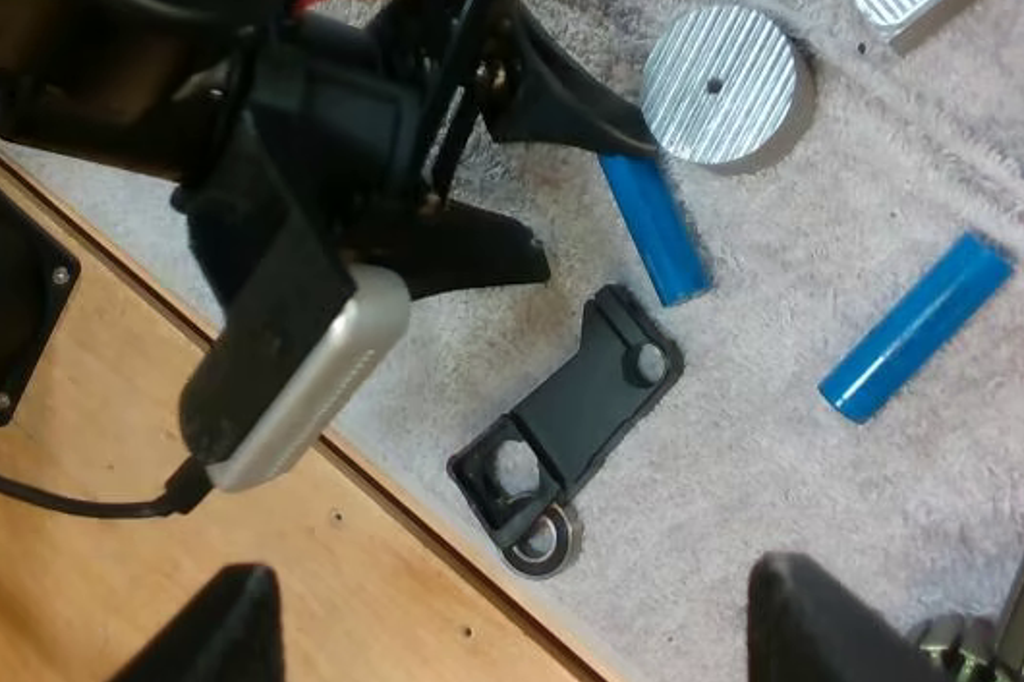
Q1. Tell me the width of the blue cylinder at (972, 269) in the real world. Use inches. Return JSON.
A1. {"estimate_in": 0.7}

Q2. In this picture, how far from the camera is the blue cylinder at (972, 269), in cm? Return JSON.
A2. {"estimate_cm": 34.5}

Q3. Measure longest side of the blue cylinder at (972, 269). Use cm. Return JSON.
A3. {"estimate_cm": 6.6}

